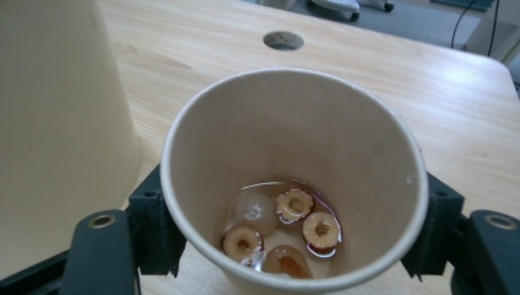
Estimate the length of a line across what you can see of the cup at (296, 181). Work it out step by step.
Actual size: about 6.8 cm
Edges: (162, 181), (426, 181)
Size in pixels = 426 - 162 = 264 px
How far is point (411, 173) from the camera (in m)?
0.07
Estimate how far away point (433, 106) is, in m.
0.25
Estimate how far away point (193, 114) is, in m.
0.08
